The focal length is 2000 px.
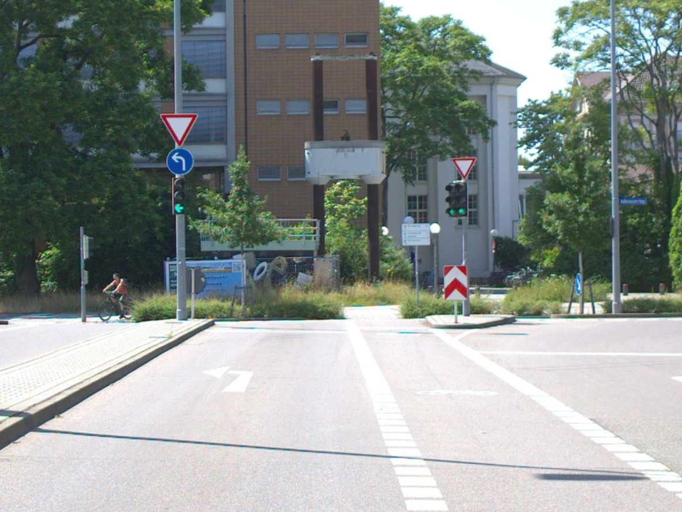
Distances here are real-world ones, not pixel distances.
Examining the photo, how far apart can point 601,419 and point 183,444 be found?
200 inches

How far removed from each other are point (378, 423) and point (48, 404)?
3.10 m

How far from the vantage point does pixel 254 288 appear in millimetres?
72219

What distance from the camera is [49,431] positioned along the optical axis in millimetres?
17125

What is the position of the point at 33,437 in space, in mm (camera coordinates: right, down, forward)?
(-2538, 1488, 16388)

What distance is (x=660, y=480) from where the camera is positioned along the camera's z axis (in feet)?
47.4

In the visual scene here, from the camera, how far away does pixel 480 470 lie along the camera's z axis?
14.9 m

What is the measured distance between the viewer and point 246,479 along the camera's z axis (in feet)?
45.5

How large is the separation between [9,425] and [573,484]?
194 inches

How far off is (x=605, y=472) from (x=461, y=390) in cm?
859

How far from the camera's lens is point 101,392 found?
2108cm

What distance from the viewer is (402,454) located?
15814mm

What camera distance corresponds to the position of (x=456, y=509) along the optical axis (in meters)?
12.4

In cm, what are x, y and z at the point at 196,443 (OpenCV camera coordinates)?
(-119, 154, 1647)

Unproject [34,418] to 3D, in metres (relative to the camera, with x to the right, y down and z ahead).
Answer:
(-2.64, 1.40, 17.12)

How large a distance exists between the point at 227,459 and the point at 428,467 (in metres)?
1.58

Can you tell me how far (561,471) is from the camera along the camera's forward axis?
49.1ft

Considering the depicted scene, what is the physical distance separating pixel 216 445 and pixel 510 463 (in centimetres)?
249
